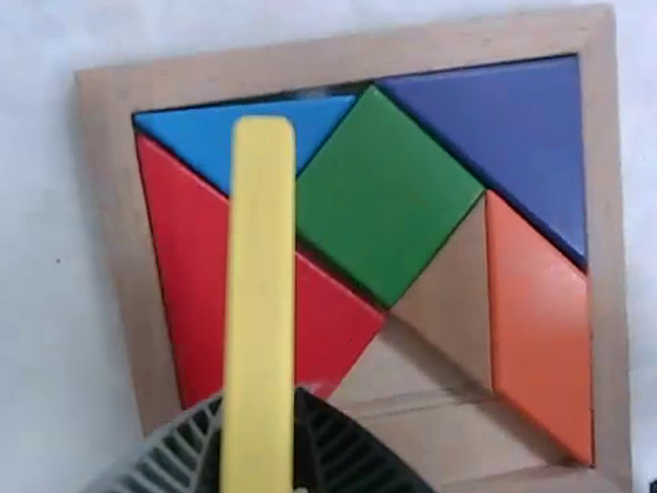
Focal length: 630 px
the square wooden tray @ (133,245) distance from viewpoint: 130 mm.
the green square @ (385,194) physical width: 34 mm.
3D distance between the light blue triangle @ (196,134) and the dark blue triangle @ (507,126): 65 mm.
